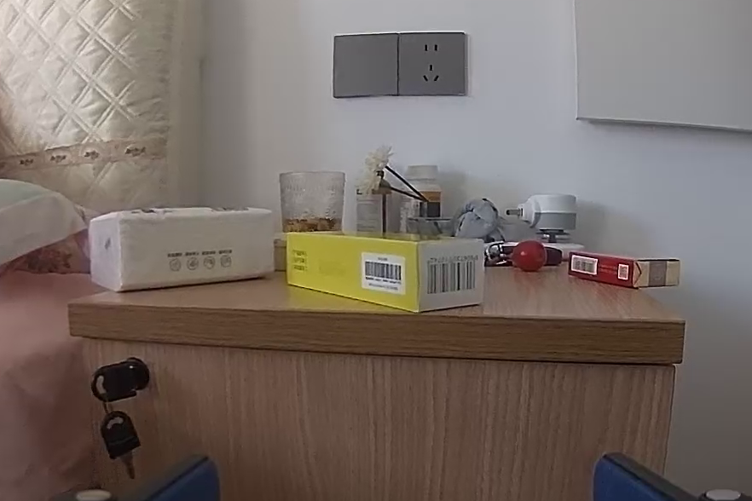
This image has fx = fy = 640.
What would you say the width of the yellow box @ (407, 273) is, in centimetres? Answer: 4.0 centimetres.
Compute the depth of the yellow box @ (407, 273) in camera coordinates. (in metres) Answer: 0.356 metres.
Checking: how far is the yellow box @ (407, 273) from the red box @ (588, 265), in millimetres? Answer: 212 millimetres.
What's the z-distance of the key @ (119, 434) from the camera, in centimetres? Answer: 39.1 centimetres.
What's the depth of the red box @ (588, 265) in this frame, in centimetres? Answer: 50.7 centimetres.
